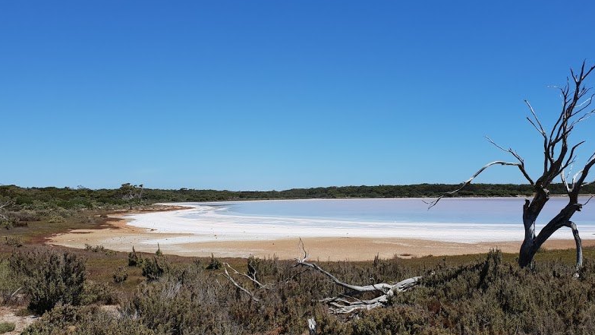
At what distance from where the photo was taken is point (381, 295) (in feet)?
28.8

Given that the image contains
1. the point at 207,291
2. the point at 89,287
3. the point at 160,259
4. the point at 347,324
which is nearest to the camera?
the point at 347,324

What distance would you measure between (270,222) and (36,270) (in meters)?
33.4

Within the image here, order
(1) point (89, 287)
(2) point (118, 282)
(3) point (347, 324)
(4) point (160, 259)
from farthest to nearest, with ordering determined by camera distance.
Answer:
(4) point (160, 259), (2) point (118, 282), (1) point (89, 287), (3) point (347, 324)

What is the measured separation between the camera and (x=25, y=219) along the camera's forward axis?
40.4m

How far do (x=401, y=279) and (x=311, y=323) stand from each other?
12.5 ft

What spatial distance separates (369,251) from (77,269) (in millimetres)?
15476

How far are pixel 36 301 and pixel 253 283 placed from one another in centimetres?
439

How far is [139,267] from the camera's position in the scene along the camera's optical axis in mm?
15437

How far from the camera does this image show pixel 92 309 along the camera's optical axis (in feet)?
27.8

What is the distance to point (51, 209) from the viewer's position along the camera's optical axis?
186 feet

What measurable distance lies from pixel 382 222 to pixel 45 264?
117ft

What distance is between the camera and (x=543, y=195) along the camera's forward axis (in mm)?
9369

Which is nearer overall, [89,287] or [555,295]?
[555,295]

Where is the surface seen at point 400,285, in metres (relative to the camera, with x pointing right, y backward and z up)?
(2.10, -8.69, -2.39)

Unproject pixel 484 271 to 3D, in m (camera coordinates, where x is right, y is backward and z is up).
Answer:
(3.79, -8.56, -2.11)

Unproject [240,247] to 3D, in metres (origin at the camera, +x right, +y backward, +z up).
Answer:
(-3.20, -24.89, -4.54)

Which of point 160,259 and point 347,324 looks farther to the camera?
point 160,259

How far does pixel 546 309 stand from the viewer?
22.4 feet

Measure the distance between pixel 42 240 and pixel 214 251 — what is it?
11.5 metres

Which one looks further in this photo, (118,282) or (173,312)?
(118,282)

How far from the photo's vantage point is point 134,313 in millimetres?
7487

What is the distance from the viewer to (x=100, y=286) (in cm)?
1072
